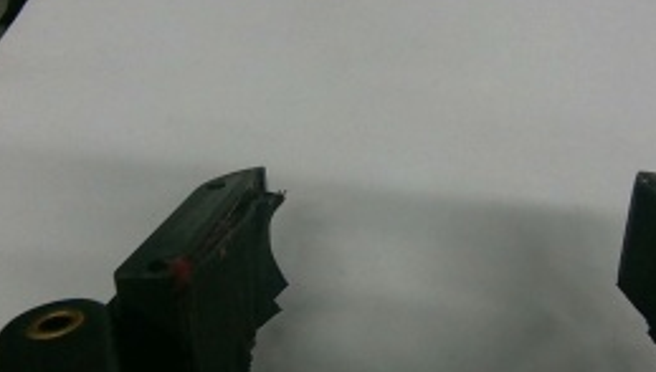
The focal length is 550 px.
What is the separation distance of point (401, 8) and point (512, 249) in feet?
0.268

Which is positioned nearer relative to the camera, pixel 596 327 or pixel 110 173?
pixel 596 327

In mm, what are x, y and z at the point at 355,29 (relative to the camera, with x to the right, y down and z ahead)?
(8, -45, 159)

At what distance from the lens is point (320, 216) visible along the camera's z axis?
12.8 cm

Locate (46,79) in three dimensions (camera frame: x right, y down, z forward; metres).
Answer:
(-0.073, -0.028, 0.154)

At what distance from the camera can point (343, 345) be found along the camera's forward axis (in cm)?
11.3

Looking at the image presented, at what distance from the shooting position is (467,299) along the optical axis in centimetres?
11.6

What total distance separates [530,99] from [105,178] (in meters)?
0.108

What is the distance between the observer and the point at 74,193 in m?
0.136

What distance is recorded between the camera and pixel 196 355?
0.222ft

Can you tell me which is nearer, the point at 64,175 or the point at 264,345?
the point at 264,345

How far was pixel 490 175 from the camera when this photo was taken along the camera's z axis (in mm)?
131

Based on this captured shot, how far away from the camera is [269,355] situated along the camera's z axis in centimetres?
11.3

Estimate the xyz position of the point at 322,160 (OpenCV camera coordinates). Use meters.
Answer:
(-0.001, -0.006, 0.136)

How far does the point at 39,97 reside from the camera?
0.496ft

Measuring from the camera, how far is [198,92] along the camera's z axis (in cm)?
14.9

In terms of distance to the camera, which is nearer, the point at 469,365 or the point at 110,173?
the point at 469,365

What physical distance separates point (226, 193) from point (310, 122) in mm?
58

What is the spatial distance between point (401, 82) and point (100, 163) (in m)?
0.078

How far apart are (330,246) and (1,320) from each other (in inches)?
2.70

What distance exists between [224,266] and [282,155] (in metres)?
0.064
